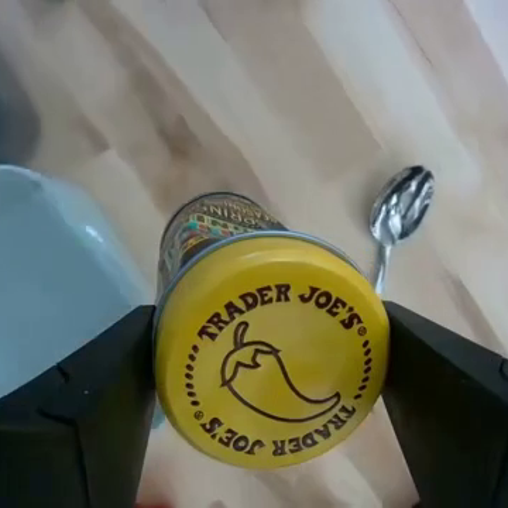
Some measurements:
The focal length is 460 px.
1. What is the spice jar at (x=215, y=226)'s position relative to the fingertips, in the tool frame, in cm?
That's 1.5 cm left, 1.6 cm up and 2.8 cm forward.
